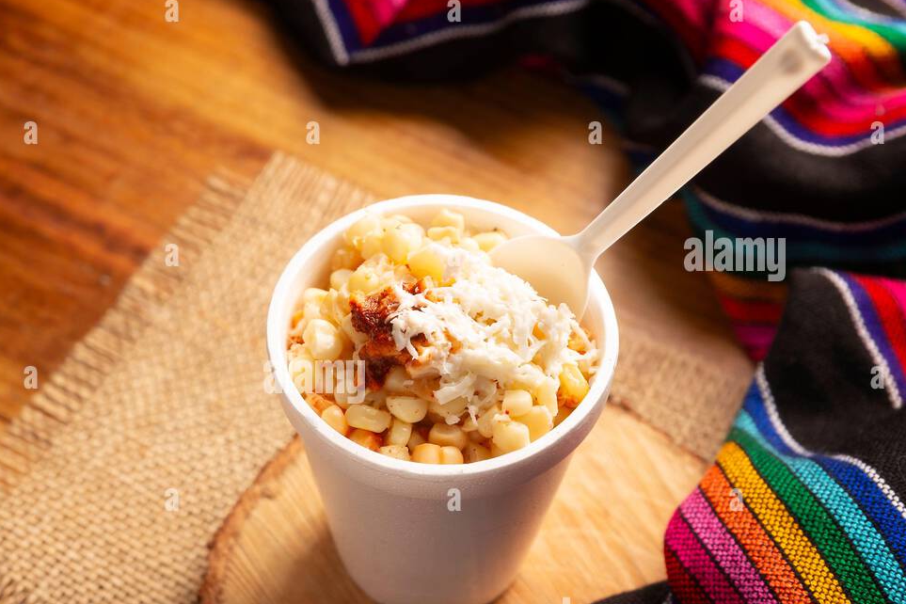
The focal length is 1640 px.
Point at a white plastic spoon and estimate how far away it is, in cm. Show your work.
Location: (665, 171)
Endpoints: (531, 284), (822, 39)
Span in pixels = √((822 - 531)² + (284 - 39)²) = 380 px
Actual span ≈ 9.3 cm
Distance from the camera = focal length · actual span / span in pixels = 1640 · 9.3 / 380 = 40.1 cm
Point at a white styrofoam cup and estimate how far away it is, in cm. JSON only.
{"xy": [422, 496], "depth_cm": 42.0}
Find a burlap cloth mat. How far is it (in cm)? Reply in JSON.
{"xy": [181, 449], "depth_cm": 56.9}
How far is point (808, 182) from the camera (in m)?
0.57
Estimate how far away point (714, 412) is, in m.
0.57
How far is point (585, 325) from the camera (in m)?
0.44
